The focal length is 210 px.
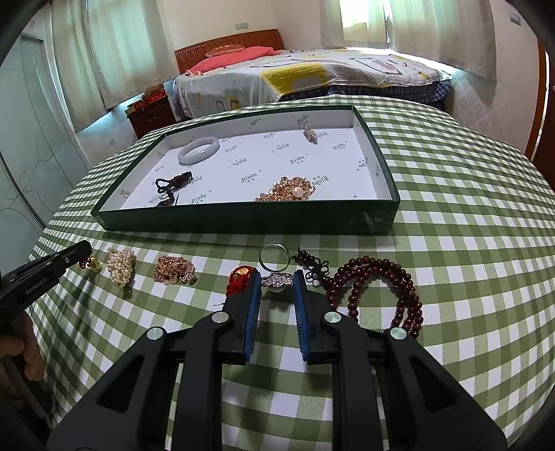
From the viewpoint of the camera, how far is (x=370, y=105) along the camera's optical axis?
0.412 metres

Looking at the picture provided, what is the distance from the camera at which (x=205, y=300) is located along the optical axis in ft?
0.462

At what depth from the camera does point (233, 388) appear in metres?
0.096

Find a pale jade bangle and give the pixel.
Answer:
(198, 145)

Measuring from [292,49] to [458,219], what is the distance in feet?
9.550

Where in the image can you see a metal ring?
[275,256]

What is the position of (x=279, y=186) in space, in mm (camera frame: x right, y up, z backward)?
(2, 36, -202)

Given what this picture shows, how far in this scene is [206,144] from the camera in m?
0.326

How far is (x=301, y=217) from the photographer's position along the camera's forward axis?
0.152 metres

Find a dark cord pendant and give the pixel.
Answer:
(172,183)

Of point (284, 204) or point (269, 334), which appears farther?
point (284, 204)

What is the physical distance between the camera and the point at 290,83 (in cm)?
52.8

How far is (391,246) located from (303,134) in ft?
0.692

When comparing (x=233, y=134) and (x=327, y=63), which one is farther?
(x=327, y=63)

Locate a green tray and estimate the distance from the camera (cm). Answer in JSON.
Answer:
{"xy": [243, 219], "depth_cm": 16.3}

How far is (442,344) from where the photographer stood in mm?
88

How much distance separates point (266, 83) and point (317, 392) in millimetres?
628

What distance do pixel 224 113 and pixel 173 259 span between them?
42.0cm

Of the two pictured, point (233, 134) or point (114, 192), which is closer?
point (114, 192)

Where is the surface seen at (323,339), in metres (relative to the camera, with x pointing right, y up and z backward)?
(0.017, -0.041, -0.067)

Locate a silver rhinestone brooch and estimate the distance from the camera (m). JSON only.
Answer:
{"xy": [276, 280], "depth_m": 0.132}

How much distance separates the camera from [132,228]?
0.667ft
